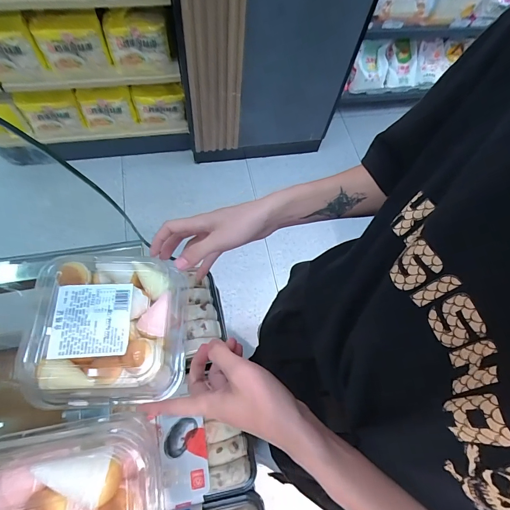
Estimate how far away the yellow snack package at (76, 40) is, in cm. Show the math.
Edges: (28, 19), (112, 64)
Real size ≈ 34.0 cm
Size in pixels = sqrt((112 - 28)^2 + (64 - 19)^2) = 95 px
Focal length ≈ 320 px
Distance = focal length * real size / size in pixels = 320 * 34.0 / 95 = 114.5 cm
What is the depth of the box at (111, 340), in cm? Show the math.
Edges: (22, 337), (186, 336)
Real size ≈ 16.8 cm
Size in pixels = sqrt((186 - 22)^2 + (337 - 336)^2) = 164 px
Distance = focal length * real size / size in pixels = 320 * 16.8 / 164 = 32.8 cm
